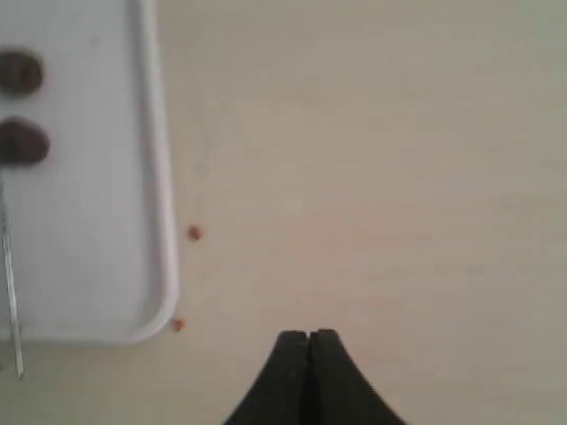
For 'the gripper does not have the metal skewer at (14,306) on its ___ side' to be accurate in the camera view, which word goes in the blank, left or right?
right

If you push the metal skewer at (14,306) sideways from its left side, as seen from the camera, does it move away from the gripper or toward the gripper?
toward the gripper

